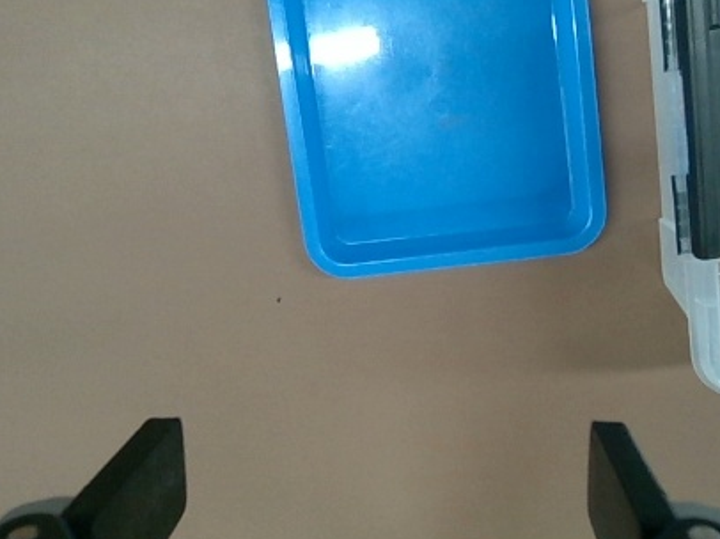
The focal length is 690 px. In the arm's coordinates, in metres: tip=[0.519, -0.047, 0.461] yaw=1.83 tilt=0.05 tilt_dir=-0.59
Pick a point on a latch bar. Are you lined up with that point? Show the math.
Latch bar: at (703, 117)
Where the gripper would land: (437, 209)
Gap right in the image ≈ 0.175 m
Gap up in the image ≈ 0.079 m
Image right, in the arm's axes = (cos(yaw), sin(yaw)) = (cos(1.83), sin(1.83)) = (-0.256, 0.967)
Image up, in the arm's axes = (-sin(yaw), cos(yaw)) = (-0.967, -0.256)
Move = gap right × image right + gap up × image up = 0.175 × (-0.256, 0.967) + 0.079 × (-0.967, -0.256) = (-0.121, 0.149) m
Goal = tip + move = (0.519, -0.047) + (-0.121, 0.149) = (0.398, 0.102) m
Length of the move = √((-0.121)² + 0.149²) = 0.192 m
Lined up (within 0.02 m)? 0.192 ≥ 0.02, so no
